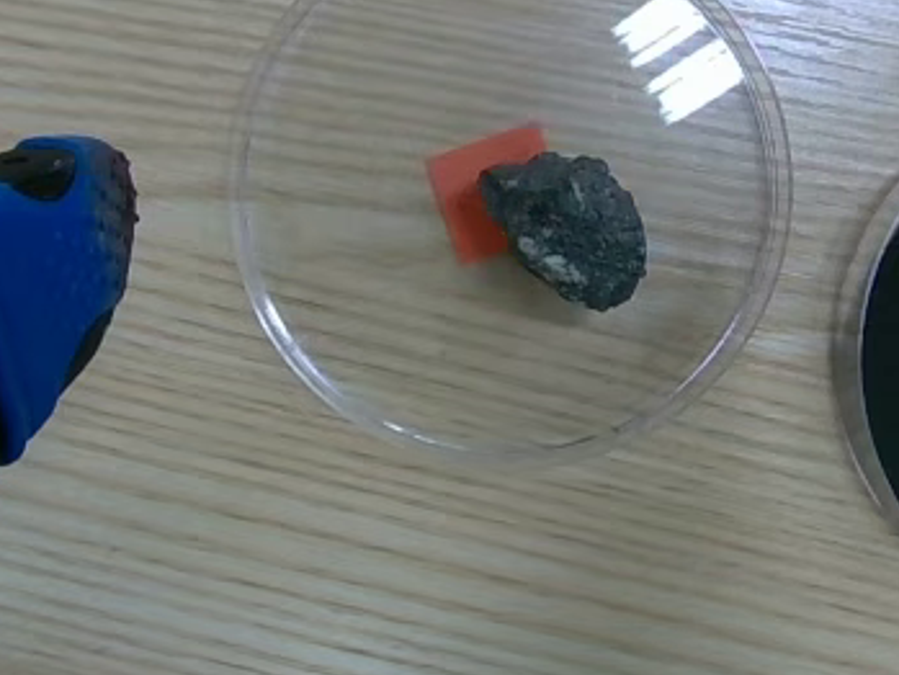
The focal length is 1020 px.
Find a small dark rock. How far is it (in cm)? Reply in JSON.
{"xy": [575, 228], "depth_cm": 16.2}
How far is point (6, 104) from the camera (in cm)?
18.1
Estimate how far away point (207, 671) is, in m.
0.173
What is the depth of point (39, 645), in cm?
17.3
